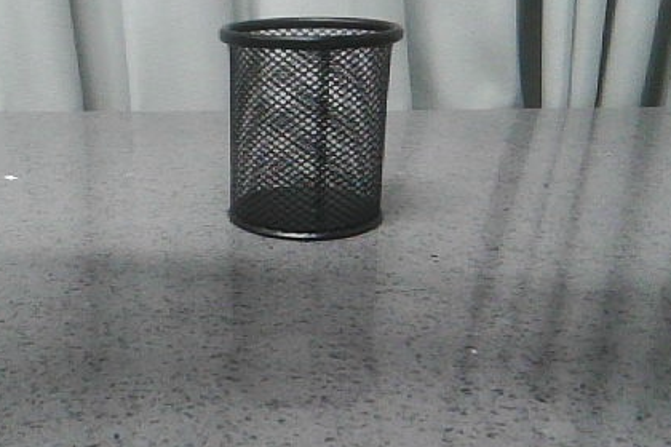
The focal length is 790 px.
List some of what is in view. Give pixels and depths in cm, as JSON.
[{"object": "black mesh pen bucket", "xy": [315, 174], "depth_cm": 37.0}]
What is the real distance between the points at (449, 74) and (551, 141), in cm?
10.8
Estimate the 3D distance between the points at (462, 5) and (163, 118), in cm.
27.6
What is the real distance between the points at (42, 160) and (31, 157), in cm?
1.0
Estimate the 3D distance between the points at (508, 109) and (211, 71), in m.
0.272
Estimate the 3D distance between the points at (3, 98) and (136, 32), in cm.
12.7
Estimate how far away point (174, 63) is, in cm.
65.6
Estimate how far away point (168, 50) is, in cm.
65.0
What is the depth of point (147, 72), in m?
0.659
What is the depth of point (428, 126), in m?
0.719
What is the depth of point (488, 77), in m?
0.699
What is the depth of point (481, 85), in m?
0.703
